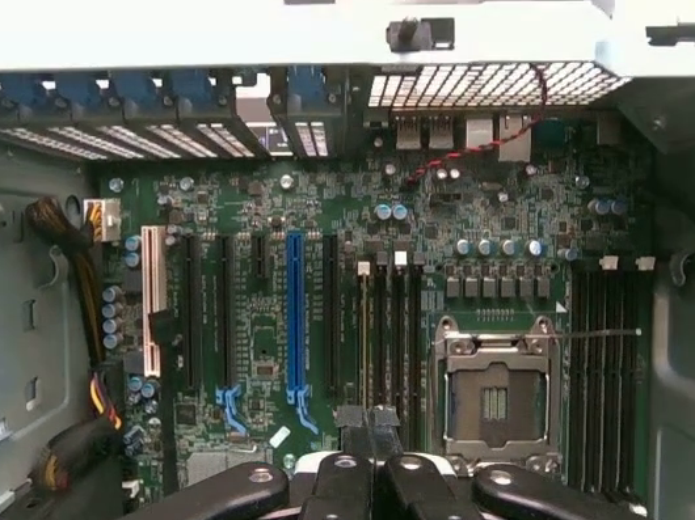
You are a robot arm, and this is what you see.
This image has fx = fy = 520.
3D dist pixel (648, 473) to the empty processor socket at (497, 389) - 4.0 inches
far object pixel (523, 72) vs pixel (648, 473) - Pixel (648, 473)
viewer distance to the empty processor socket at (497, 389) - 11.9 inches
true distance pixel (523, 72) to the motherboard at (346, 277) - 5.7 inches
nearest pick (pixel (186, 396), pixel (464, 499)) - Pixel (464, 499)
